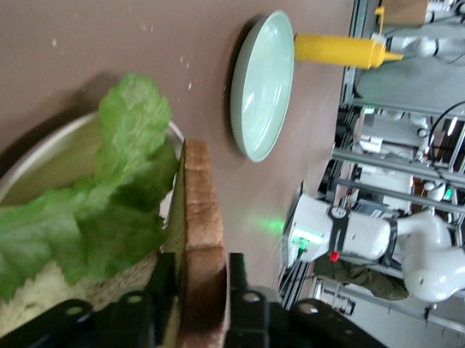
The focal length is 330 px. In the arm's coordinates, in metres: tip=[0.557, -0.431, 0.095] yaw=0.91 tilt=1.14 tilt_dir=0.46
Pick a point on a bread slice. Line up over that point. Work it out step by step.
Bread slice: at (198, 322)
Spot straight below the gripper: (156, 253)
Error right in the picture: about -0.035 m (measured in the arm's xy plane; from this camera angle, the point appears right of the landing spot)
Error up in the picture: about 0.019 m (measured in the arm's xy plane; from this camera angle, the point appears below the landing spot)
Picture right, in the arm's axes = (cos(yaw), sin(yaw)) = (cos(0.91), sin(0.91)) = (0.614, 0.790)
Picture up, in the arm's axes = (-sin(yaw), cos(yaw)) = (-0.790, 0.614)
Move = error right * picture right + error up * picture up = -0.035 * (0.614, 0.790) + 0.019 * (-0.790, 0.614) = (-0.037, -0.016) m
Goal = tip + move = (0.557, -0.431) + (-0.037, -0.016) = (0.520, -0.447) m
Distance to move = sqrt((-0.037)^2 + (-0.016)^2) = 0.040 m
Lined up already (within 0.02 m)? 0.040 >= 0.02, so no
